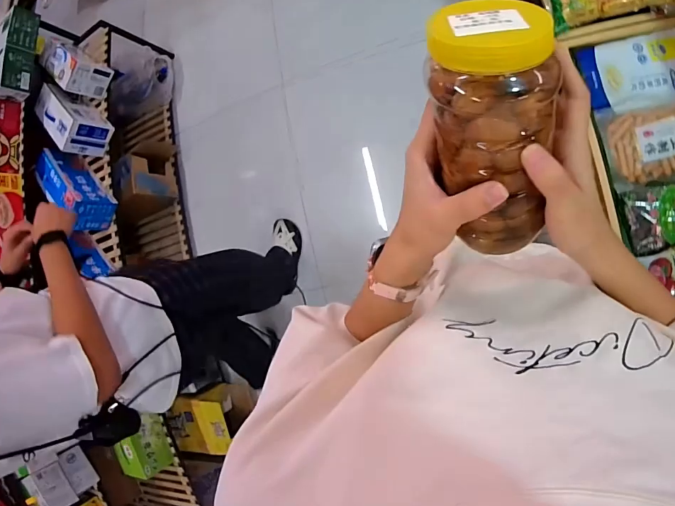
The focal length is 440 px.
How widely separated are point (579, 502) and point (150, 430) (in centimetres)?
149.6

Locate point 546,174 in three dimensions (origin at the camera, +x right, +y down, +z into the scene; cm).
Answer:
(11.7, -4.5, 22.3)

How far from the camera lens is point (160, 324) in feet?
2.592

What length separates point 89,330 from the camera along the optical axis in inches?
22.58

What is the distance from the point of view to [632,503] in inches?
5.55

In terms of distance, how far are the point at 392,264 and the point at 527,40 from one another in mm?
202

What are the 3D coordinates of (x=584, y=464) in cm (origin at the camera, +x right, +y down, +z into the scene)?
(11.6, 11.0, 17.3)

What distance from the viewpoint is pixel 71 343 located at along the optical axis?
49.4 centimetres

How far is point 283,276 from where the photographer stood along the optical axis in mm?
1503

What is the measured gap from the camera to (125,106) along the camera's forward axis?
1.739m

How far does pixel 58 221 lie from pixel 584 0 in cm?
108.0

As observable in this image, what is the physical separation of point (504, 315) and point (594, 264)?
7.8 centimetres

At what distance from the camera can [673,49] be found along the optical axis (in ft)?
2.019

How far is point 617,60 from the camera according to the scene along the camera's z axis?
66.4 centimetres

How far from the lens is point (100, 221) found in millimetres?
1352

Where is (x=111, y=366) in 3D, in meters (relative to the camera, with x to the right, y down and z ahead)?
(-0.346, 0.167, 0.572)
